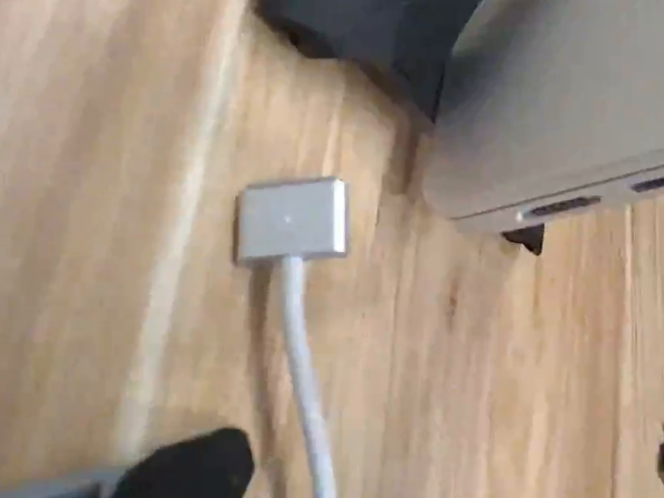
- Measure the width of the connector at <294, 218> from the image. [inches]
= 0.5
- What's the overall length of the connector at <294, 218>? [inches]
= 0.7
- Give me the depth of the connector at <294, 218>. [inches]
= 4.8
